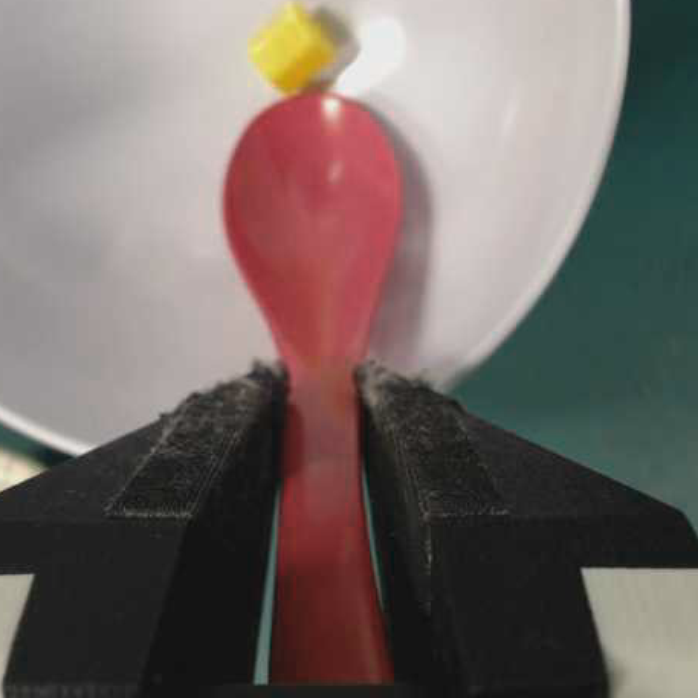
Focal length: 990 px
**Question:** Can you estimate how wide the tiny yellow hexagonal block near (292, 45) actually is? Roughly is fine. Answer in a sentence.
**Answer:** The tiny yellow hexagonal block near (292, 45) is approximately 15 millimeters in width.

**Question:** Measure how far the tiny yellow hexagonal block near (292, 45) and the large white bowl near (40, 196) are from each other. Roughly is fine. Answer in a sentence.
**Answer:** As the crow flies, the tiny yellow hexagonal block near (292, 45) to the large white bowl near (40, 196) is 64 millimeters.

